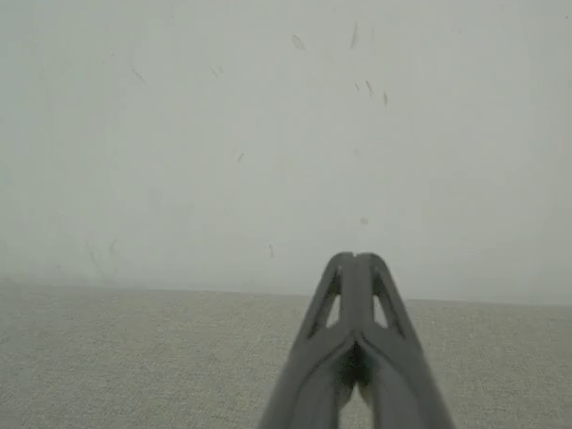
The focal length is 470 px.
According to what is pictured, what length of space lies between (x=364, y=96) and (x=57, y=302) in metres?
0.388

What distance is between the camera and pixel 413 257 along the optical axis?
589 mm

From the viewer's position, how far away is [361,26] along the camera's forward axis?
0.490 m

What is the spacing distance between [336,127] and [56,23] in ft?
1.129

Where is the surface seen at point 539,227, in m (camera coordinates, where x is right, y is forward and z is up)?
(0.307, 0.531, -0.017)

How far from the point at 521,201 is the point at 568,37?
18.9cm

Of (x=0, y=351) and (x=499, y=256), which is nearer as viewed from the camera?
(x=0, y=351)

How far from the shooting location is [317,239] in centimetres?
61.2

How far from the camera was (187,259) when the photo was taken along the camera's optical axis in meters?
0.675

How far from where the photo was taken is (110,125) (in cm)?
61.2

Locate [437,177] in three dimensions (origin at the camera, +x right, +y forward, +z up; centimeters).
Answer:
(17.9, 53.9, 4.4)

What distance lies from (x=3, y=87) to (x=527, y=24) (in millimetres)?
625

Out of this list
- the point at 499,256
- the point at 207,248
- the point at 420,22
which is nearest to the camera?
the point at 420,22

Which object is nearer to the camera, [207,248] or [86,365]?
[86,365]

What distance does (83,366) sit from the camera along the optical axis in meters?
0.397

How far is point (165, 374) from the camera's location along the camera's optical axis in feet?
1.234

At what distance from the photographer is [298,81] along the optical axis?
0.530 meters

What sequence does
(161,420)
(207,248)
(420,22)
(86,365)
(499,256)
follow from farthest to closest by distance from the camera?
(207,248) > (499,256) > (420,22) > (86,365) > (161,420)

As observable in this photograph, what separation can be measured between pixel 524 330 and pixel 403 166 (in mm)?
231

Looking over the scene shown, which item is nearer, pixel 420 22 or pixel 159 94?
pixel 420 22

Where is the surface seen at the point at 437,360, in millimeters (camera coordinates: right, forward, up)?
(121, 364, -118)

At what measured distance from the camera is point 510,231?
0.542 metres

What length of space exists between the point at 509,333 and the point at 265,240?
1.101ft
